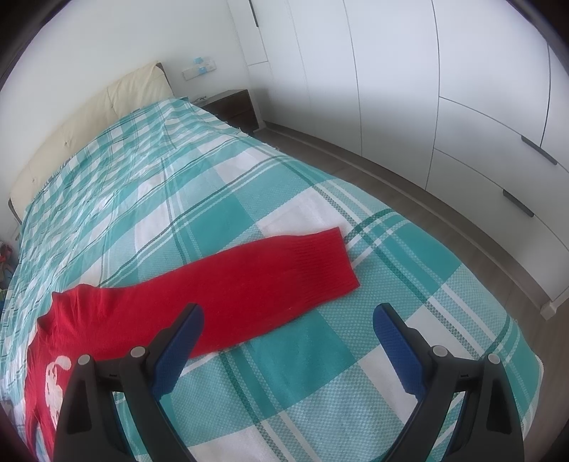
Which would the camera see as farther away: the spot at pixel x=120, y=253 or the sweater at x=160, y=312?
the spot at pixel x=120, y=253
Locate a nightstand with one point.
x=234, y=106
